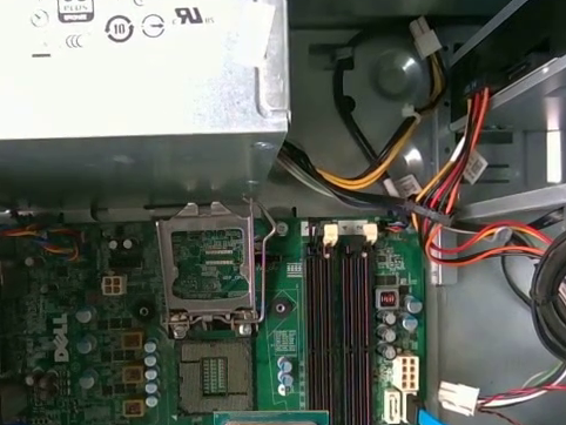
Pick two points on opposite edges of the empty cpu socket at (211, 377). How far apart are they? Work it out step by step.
Actual size ≈ 3.8 cm
Opposite edges: (180, 378), (250, 376)
Apparent size = √((250 − 180)² + (378 − 376)²) = 70 px
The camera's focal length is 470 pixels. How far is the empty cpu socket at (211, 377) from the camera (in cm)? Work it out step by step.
Distance from the camera = focal length × actual size / apparent size = 470 × 3.8 / 70 = 25.5 cm
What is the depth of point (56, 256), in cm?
24.8
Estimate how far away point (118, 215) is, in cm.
24.8
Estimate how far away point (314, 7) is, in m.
0.237
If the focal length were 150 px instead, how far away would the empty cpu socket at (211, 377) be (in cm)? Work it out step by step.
Distance from the camera = focal length × actual size / apparent size = 150 × 3.8 / 70 = 8.1 cm
